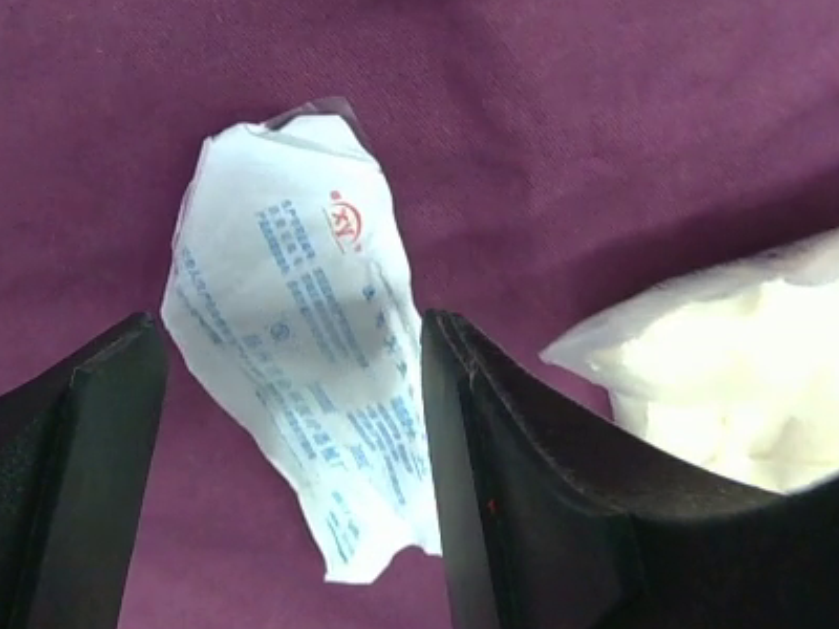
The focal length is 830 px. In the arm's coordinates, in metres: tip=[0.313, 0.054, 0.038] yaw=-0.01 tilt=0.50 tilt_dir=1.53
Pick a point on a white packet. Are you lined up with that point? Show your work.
White packet: at (288, 311)
Spot straight below the gripper: (291, 305)
Error right in the picture: about -0.001 m
Error up in the picture: about -0.001 m
Picture right, in the arm's axes = (cos(yaw), sin(yaw)) = (cos(-0.01), sin(-0.01)) = (1.000, -0.010)
Picture up, in the arm's axes = (-sin(yaw), cos(yaw)) = (0.010, 1.000)
Move = error right * picture right + error up * picture up = -0.001 * (1.000, -0.010) + (-0.001) * (0.010, 1.000) = (-0.001, -0.001) m
Target = tip + move = (0.313, 0.054) + (-0.001, -0.001) = (0.312, 0.053) m
Length of the move = sqrt((-0.001)^2 + (-0.001)^2) = 0.001 m
Lined up (within 0.02 m)? 0.001 < 0.02, so yes
